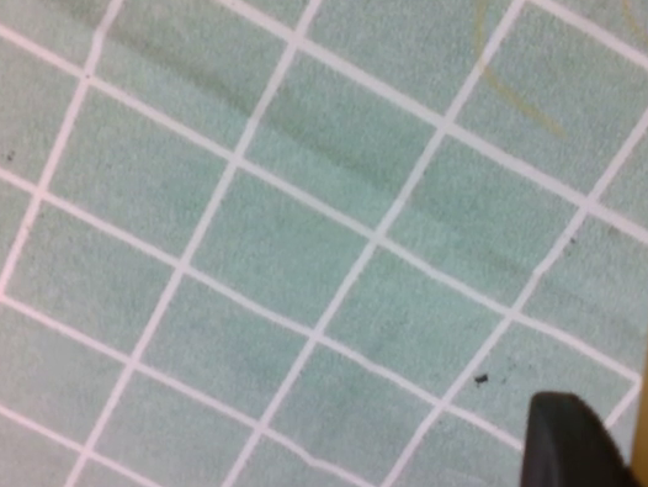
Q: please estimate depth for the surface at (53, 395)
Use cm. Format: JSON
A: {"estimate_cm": 25.6}
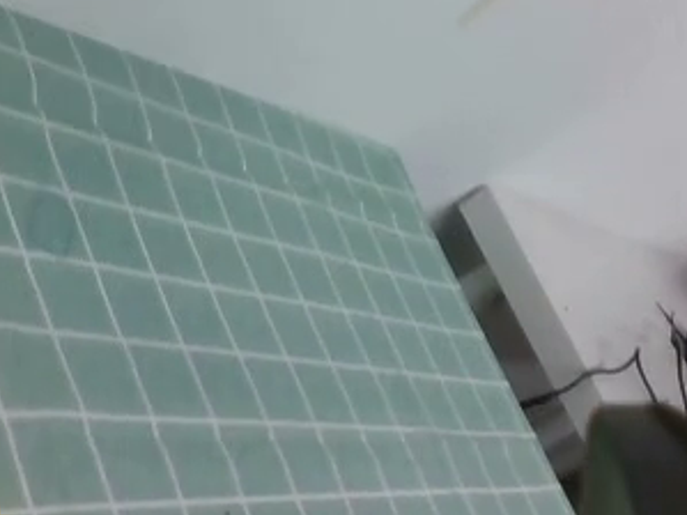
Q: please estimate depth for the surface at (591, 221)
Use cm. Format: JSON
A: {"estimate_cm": 123.4}
